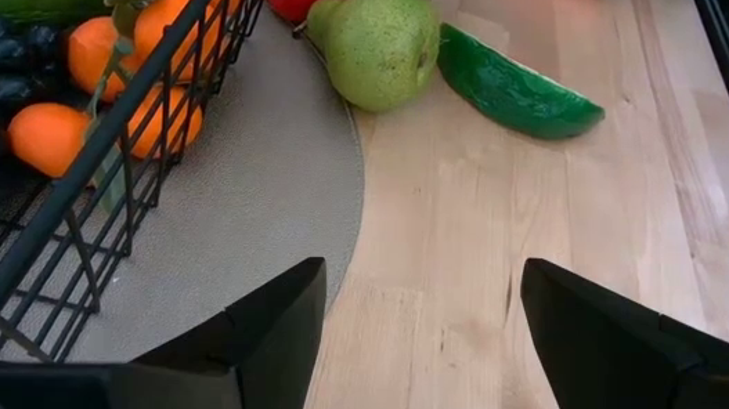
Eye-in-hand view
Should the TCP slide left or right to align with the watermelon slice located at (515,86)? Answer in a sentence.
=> In the photo, the watermelon slice located at (515,86) is found to the right of the gripper.
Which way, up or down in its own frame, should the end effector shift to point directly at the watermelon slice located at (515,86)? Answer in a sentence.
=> In the gripper's frame, pointing straight at the watermelon slice located at (515,86) requires the gripper to move up.
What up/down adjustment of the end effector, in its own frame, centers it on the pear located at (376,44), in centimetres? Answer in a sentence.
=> The up/down move of the end effector in its own frame that lines it up with the pear located at (376,44) is 5.6 cm up.
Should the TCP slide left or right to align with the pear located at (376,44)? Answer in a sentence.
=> In the photo, the pear located at (376,44) is found to the left of the gripper.
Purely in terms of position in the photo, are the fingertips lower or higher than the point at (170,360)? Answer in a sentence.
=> The fingertips are higher in the photo.
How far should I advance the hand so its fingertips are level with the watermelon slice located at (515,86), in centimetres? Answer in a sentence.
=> For the fingertips to be even with the watermelon slice located at (515,86), the arm must advance 22.9 cm.
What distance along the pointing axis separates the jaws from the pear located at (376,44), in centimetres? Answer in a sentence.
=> The axial distance from the jaws to the pear located at (376,44) is 17.8 cm.
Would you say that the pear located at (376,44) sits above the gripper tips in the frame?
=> Yes.
